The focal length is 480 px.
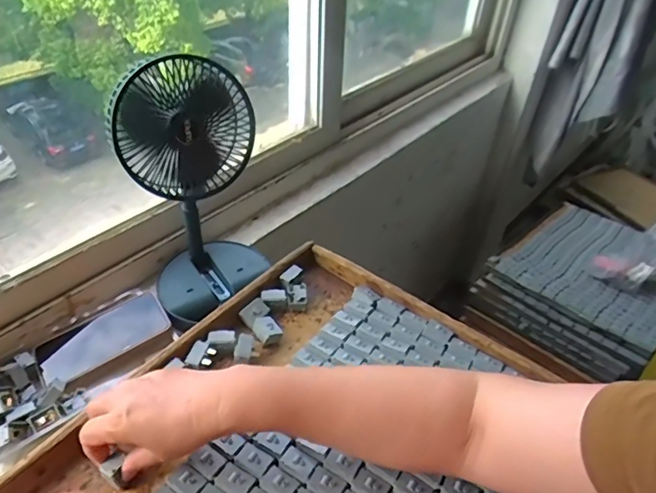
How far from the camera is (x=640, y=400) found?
0.941 ft

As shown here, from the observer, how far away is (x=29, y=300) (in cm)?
59.4

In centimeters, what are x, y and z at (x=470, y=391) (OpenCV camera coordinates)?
(11.3, 11.5, 38.2)

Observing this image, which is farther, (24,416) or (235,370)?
(24,416)

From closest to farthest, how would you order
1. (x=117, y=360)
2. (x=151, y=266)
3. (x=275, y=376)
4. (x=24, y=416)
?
(x=275, y=376) → (x=24, y=416) → (x=117, y=360) → (x=151, y=266)

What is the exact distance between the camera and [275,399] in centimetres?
38.2

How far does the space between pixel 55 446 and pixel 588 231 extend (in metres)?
1.68

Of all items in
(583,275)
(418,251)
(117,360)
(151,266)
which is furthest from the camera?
(418,251)

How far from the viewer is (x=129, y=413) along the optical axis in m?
0.37

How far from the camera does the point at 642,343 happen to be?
1.08 m

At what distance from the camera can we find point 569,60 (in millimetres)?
1145

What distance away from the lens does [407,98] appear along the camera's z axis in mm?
1044

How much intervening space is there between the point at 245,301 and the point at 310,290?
0.292 ft

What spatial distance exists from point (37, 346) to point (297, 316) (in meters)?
0.33

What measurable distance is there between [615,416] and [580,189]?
2.54 metres

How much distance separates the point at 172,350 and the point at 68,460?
0.13 meters

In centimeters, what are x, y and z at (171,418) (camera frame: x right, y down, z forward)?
(-11.9, 13.1, 36.7)

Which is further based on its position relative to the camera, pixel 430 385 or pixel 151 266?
pixel 151 266

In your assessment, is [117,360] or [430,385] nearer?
[430,385]

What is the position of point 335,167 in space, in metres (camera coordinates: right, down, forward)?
(0.014, -0.155, 0.946)

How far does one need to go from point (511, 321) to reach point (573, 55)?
674 mm

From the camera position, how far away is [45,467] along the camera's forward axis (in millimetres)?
421

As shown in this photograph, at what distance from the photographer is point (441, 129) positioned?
3.760 feet
